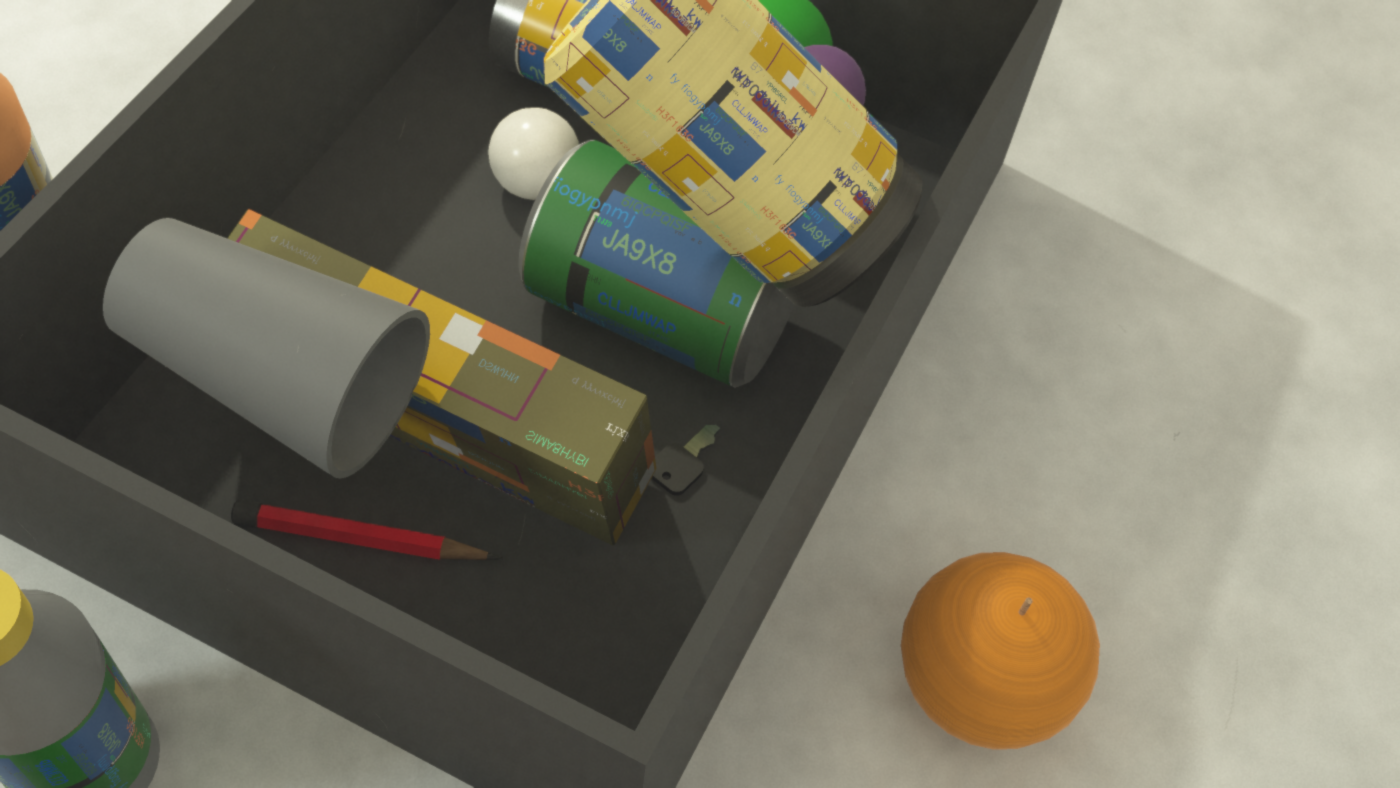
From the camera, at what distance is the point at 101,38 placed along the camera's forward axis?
76.7 cm

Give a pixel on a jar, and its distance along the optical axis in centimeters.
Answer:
(741, 135), 54.6 centimeters

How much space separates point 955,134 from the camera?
0.756 m

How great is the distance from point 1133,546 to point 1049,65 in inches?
11.23

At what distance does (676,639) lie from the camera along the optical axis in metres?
0.612

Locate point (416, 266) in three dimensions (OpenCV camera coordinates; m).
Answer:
(-0.131, -0.059, 0.702)

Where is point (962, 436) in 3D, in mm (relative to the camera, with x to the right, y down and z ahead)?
(117, 19, 678)

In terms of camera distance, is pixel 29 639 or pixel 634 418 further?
pixel 634 418

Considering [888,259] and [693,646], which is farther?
[888,259]

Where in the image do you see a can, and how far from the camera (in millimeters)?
(645, 268), 631 millimeters

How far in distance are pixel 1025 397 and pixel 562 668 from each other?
0.246 meters

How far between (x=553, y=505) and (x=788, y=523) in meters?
0.117

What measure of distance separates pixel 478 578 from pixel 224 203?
0.205 metres

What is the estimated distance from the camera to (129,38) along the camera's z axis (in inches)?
30.26

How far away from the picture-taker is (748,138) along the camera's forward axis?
547 millimetres

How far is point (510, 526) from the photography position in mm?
634

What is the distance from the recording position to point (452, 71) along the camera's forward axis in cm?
76.9

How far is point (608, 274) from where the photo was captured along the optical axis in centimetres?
63.7

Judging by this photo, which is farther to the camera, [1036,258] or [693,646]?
[1036,258]
